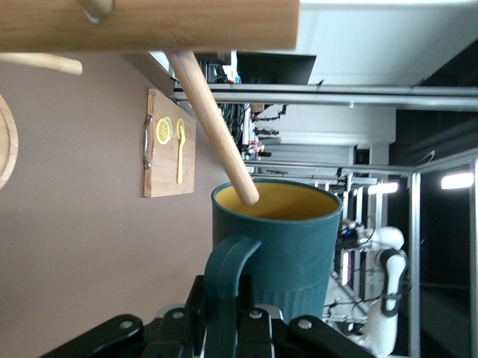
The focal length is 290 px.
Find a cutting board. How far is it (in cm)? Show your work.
Pixel: (161, 183)
Edge pixels: (168, 194), (170, 100)
Apparent size = sqrt((170 - 168)^2 + (194 - 100)^2) = 94 px
True size: about 23.7 cm
Distance = focal length * true size / apparent size = 290 * 23.7 / 94 = 73.1 cm
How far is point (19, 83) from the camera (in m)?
0.316
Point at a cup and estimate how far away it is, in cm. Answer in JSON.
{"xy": [278, 240], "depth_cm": 14.6}
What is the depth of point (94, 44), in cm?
9.8
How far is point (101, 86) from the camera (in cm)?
46.4
